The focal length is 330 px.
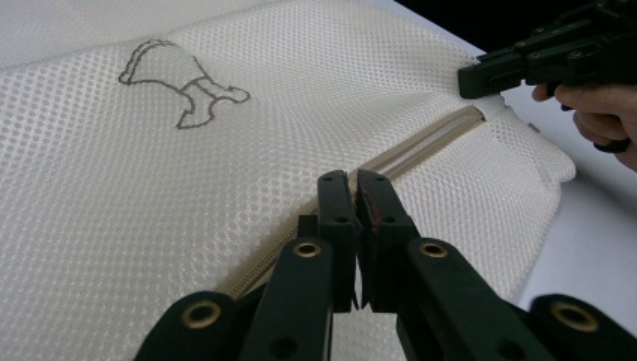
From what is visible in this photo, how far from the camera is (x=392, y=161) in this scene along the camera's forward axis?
17.0cm

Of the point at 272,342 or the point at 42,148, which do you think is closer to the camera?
the point at 272,342

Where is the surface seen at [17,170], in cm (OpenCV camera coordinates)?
(-15.4, -0.5, 16.6)

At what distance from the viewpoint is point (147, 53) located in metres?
0.208

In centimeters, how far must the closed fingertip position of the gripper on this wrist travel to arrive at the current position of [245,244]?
4.0

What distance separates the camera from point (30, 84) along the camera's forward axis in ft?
0.579

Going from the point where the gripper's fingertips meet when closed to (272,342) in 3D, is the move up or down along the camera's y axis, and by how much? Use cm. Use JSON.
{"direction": "down", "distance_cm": 1.9}

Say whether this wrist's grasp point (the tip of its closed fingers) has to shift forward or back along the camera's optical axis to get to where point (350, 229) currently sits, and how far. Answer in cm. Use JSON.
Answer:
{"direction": "back", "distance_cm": 3.3}

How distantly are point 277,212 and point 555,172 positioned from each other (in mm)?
213

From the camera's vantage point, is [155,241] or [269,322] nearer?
[269,322]

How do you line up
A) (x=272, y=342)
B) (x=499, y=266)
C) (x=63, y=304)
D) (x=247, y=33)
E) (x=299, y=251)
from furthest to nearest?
(x=247, y=33) > (x=499, y=266) > (x=63, y=304) > (x=299, y=251) > (x=272, y=342)

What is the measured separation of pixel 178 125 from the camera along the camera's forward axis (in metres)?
0.192

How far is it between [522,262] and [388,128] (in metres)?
0.107

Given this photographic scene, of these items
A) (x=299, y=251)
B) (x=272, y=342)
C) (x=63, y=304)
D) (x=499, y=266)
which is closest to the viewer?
(x=272, y=342)

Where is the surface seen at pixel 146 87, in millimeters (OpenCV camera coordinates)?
(-105, -57, 200)

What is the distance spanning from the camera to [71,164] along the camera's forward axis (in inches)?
6.87

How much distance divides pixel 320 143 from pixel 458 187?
0.080m

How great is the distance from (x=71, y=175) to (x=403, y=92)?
210mm

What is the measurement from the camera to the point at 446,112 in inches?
8.13

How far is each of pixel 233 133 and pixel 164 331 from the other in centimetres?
14.2

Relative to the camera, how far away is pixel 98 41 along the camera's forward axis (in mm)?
248

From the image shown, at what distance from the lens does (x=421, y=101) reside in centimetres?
21.0

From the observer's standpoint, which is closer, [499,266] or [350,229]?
[350,229]

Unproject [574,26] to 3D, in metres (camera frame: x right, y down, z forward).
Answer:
(0.173, -0.103, 0.216)

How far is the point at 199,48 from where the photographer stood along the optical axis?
0.227 m

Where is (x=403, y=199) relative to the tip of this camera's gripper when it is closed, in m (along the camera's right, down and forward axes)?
(0.032, 0.003, 0.047)

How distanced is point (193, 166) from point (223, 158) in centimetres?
1.6
